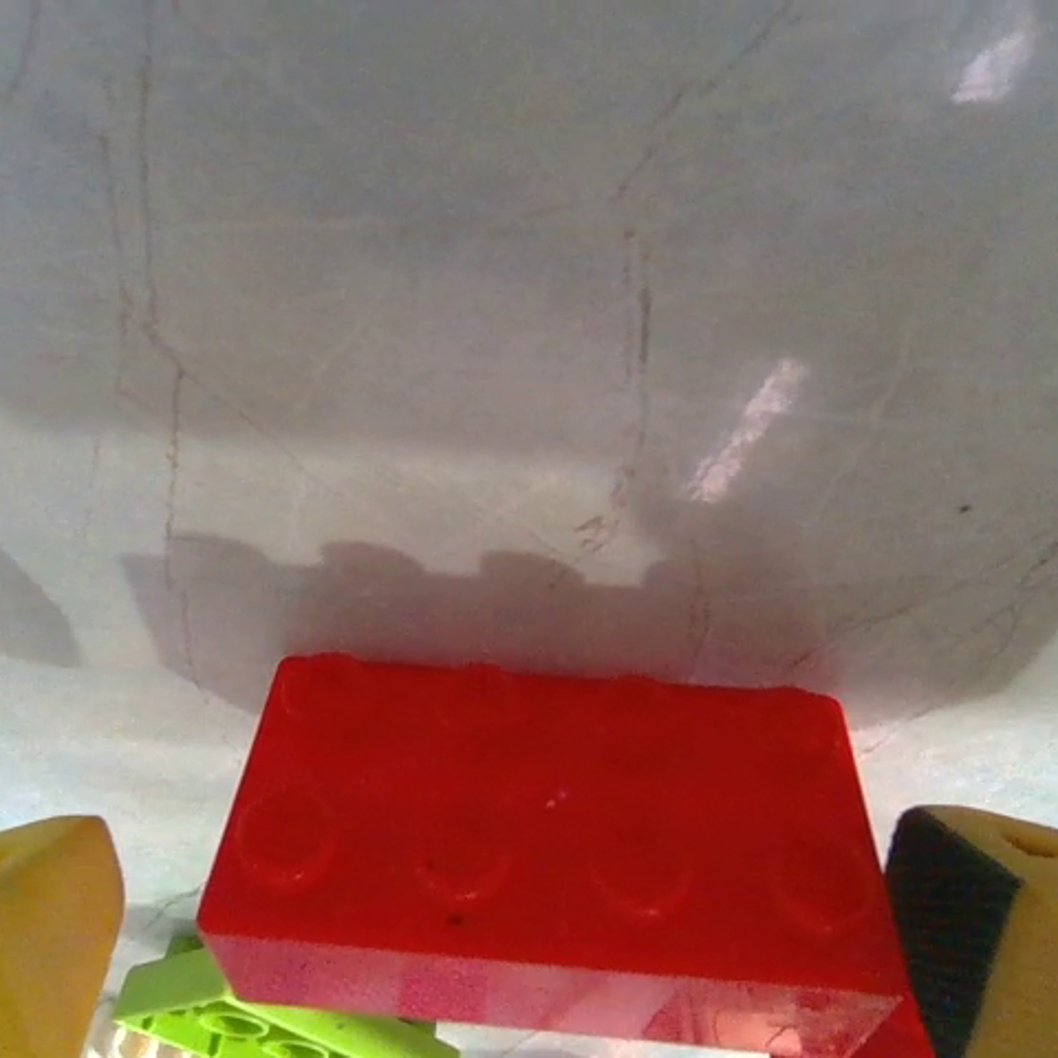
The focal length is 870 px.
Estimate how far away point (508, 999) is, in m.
0.081
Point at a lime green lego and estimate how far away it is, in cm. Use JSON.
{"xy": [179, 1001], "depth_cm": 14.6}
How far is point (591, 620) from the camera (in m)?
0.091
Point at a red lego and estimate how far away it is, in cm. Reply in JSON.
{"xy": [629, 858], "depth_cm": 7.8}
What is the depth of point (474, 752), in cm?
8.7
